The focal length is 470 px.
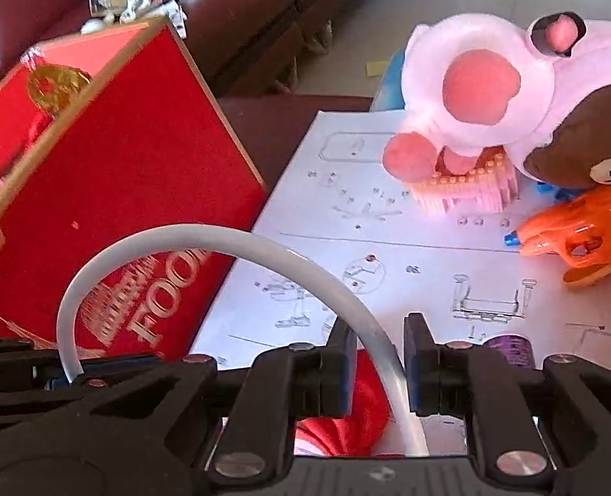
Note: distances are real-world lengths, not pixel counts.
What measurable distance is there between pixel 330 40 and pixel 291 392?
177.8cm

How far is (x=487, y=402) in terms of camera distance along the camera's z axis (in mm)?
71

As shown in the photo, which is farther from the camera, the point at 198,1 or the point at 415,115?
the point at 198,1

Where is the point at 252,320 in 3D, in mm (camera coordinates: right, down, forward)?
(-46, 61, 402)

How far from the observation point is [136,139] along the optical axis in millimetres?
349

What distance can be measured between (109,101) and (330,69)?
1.389 m

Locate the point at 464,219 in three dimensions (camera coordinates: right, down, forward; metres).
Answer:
(0.130, -0.023, 0.380)

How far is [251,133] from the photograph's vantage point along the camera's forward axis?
653 millimetres

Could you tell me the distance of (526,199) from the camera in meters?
0.366

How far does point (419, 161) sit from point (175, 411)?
24.3cm

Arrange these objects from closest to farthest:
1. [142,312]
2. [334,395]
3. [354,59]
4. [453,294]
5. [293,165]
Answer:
1. [334,395]
2. [453,294]
3. [142,312]
4. [293,165]
5. [354,59]

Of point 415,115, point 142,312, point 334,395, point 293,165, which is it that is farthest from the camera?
point 293,165

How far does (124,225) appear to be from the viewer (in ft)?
1.181

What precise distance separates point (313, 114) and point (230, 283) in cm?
28.7

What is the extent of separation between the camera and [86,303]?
34.4 centimetres

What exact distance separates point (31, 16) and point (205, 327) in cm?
153.2

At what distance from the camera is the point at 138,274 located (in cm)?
38.1

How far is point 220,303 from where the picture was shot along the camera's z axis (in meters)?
0.429

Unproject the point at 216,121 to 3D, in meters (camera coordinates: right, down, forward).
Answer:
(-0.082, -0.111, 0.414)

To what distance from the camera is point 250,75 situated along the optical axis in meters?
1.374

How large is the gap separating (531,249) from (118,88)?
12.78 inches

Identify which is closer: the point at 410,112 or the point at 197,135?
the point at 410,112

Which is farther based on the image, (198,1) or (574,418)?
(198,1)
